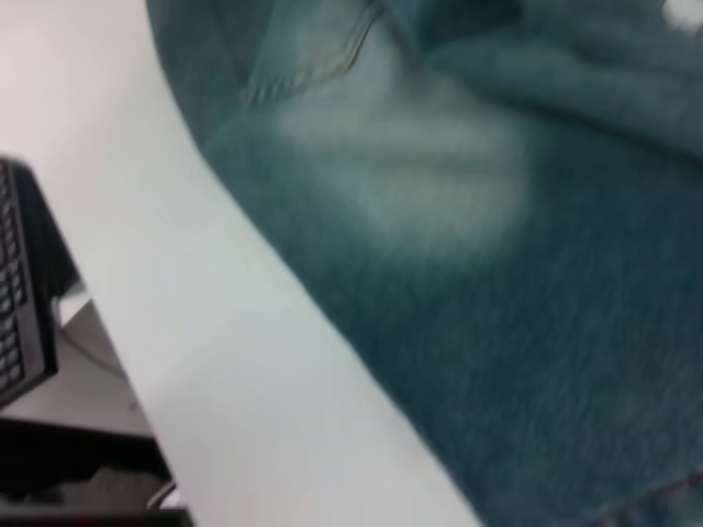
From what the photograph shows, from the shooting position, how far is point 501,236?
0.267 meters

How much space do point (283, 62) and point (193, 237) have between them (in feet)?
0.345

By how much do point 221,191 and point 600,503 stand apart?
0.770ft

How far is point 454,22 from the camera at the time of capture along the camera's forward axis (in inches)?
12.06

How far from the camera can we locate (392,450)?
26.4 cm

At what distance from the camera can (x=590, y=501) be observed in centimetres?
22.4

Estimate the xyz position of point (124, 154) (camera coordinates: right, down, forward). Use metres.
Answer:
(-0.141, -0.067, 0.402)

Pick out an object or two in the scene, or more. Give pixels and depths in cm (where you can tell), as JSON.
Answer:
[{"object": "black keyboard", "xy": [21, 286], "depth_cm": 79.8}, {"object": "faded denim", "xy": [493, 220]}]

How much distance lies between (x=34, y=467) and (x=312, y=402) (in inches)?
37.69

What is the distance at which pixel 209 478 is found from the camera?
0.302 metres

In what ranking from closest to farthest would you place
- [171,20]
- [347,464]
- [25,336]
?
[347,464] < [171,20] < [25,336]

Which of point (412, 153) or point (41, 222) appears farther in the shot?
point (41, 222)

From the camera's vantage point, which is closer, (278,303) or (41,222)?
(278,303)

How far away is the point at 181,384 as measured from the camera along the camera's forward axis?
0.327m

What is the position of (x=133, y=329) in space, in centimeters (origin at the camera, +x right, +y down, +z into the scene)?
(-11.9, 3.4, 35.4)

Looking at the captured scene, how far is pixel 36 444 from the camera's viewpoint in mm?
1008

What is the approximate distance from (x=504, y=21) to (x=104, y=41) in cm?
28.3

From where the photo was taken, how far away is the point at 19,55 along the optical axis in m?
0.496
